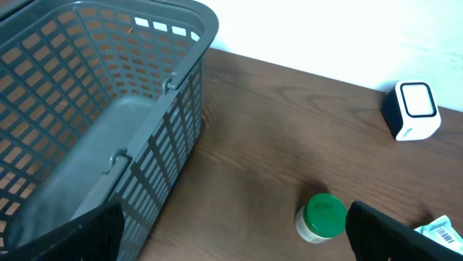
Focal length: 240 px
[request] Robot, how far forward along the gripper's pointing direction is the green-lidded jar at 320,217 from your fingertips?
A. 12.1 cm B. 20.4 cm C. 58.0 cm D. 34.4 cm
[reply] B. 20.4 cm
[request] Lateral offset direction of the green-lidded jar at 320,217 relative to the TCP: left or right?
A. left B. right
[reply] B. right
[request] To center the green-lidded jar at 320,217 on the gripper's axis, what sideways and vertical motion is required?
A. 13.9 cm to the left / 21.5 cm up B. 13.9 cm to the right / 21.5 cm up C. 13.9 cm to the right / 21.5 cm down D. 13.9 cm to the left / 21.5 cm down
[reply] C. 13.9 cm to the right / 21.5 cm down
